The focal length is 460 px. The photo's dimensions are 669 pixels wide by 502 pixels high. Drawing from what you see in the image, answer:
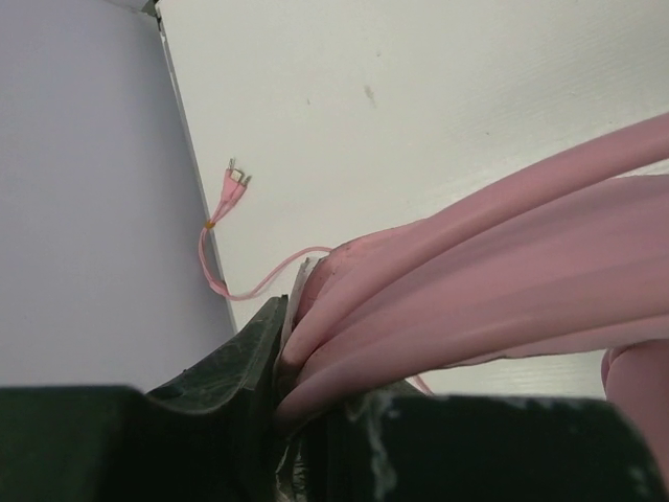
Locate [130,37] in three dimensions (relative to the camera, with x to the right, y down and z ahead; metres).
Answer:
(-0.285, -0.298, 0.623)

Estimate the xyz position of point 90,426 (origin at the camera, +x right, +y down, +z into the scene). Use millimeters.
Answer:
(-18, 13, 32)

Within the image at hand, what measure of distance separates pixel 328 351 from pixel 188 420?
0.052 m

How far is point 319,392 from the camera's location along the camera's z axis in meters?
0.082

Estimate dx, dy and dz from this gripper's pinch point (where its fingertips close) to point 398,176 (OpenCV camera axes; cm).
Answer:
(6.9, -8.9, 28.2)

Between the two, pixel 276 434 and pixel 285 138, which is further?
pixel 285 138

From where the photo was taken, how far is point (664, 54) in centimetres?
31.3

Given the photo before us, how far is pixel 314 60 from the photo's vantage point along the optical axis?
47.5 centimetres

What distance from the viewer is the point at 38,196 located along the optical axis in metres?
0.469

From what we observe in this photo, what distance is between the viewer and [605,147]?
0.253 feet

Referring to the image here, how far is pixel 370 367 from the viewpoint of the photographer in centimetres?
7.9

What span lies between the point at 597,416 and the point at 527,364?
0.381 meters

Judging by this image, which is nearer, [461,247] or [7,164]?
[461,247]

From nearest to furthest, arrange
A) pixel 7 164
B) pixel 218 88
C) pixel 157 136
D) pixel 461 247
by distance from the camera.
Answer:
pixel 461 247, pixel 7 164, pixel 218 88, pixel 157 136

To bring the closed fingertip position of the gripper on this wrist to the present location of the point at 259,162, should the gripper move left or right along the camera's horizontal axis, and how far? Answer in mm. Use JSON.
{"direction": "left", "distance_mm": 79}

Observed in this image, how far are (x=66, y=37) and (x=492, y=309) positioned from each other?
0.646 m

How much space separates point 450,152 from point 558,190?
33.8cm

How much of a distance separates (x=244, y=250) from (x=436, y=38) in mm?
316

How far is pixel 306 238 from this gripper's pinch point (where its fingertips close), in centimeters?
35.3

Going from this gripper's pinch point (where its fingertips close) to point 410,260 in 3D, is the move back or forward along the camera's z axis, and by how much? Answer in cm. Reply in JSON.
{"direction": "back", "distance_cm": 6.3}

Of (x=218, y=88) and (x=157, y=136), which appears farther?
(x=157, y=136)

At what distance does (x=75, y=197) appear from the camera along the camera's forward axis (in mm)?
500

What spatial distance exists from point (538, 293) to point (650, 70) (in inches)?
13.09

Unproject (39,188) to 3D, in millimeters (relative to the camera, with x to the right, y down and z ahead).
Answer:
(-315, -66, 471)

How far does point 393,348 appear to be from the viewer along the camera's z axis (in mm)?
79

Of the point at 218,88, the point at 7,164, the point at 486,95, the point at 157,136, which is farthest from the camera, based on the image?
the point at 157,136

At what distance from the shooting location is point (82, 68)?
1.805 ft
